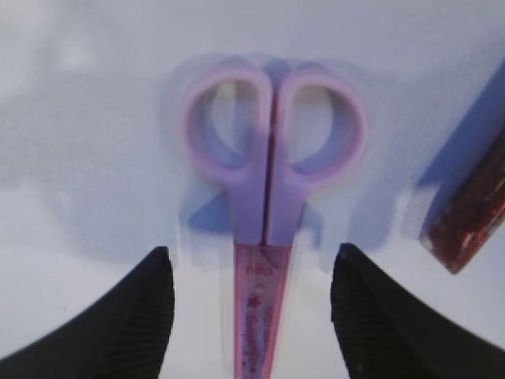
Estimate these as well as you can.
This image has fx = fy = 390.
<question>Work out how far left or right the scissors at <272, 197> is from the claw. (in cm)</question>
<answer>right by 0.7 cm</answer>
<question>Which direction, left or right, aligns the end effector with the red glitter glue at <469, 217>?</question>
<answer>right</answer>
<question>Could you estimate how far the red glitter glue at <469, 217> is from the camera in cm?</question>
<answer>10.9 cm</answer>
